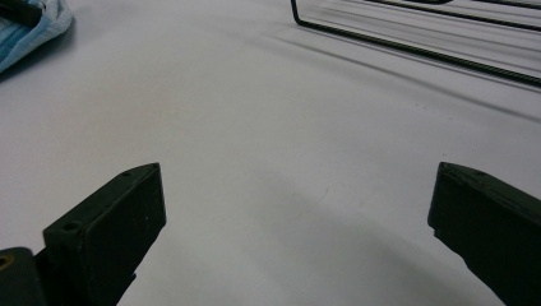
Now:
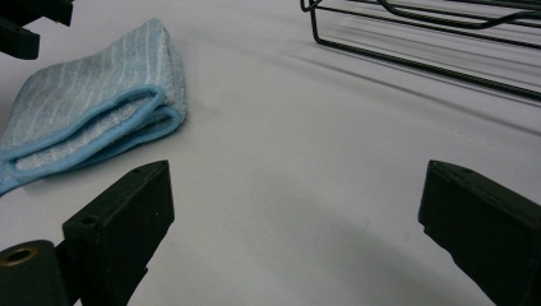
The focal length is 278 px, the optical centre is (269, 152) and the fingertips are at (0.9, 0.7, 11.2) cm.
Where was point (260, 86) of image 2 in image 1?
[240, 66]
